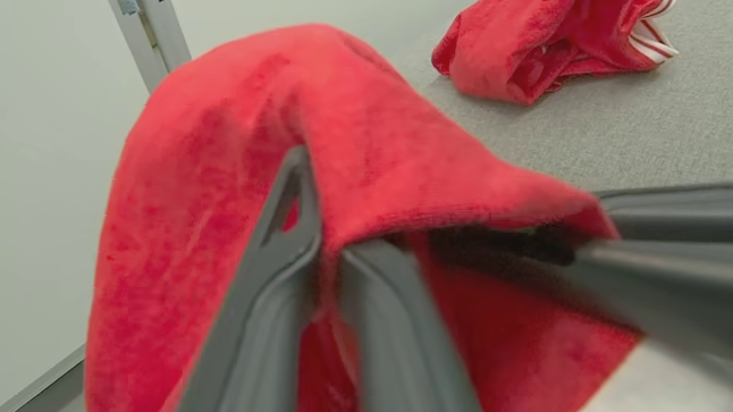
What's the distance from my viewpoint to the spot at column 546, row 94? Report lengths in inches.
It's roughly 19.0 in from the lens.
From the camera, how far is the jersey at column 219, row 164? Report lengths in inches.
That's 4.3 in.
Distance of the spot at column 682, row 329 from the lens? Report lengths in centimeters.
Somewhere near 10.9 cm.
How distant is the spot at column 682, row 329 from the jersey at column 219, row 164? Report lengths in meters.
I'd say 0.091 m.
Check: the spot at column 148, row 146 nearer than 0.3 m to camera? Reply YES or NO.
YES
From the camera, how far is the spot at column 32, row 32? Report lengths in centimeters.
It's 60.1 cm away.
